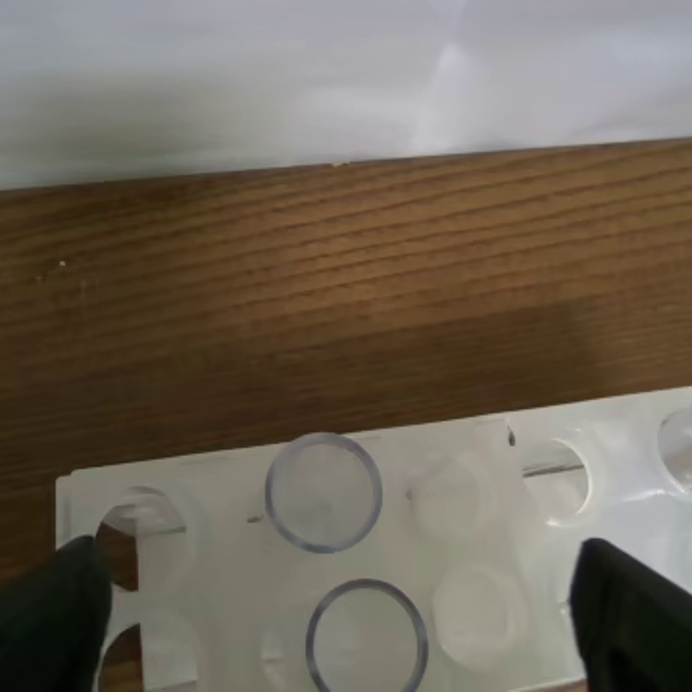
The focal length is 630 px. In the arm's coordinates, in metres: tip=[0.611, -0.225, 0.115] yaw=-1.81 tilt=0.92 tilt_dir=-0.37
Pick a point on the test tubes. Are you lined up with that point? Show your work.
Test tubes: at (320, 487)
Going straight down, the gripper lands at: (321, 590)
Error right in the image ≈ -0.002 m
Error up in the image ≈ 0.019 m
Image right, in the arm's axes = (cos(yaw), sin(yaw)) = (cos(-1.81), sin(-1.81)) = (-0.237, -0.972)
Image up, in the arm's axes = (-sin(yaw), cos(yaw)) = (0.972, -0.237)
Move = error right × image right + error up × image up = -0.002 × (-0.237, -0.972) + 0.019 × (0.972, -0.237) = (0.019, -0.003) m
Target = tip + move = (0.611, -0.225) + (0.019, -0.003) = (0.630, -0.228) m
Length of the move = √(0.019² + (-0.003)²) = 0.019 m
Lined up (within 0.02 m)? 0.019 < 0.02, so yes
